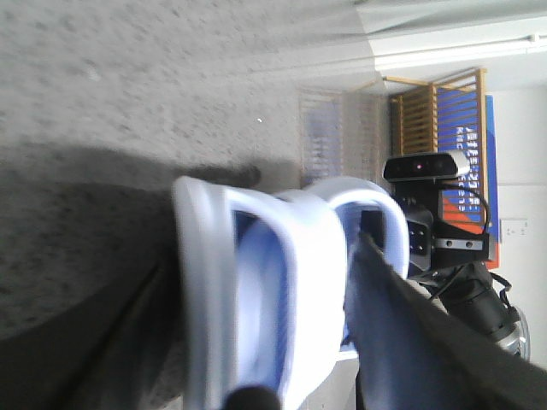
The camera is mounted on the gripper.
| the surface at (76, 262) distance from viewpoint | 141 millimetres. |
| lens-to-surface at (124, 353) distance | 78 millimetres. |
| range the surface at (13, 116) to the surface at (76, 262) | 51 millimetres. |
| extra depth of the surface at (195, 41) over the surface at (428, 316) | 134 millimetres. |
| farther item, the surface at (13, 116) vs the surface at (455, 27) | The surface at (455, 27). |
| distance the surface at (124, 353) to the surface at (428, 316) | 59 millimetres. |
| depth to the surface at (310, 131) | 448 millimetres. |
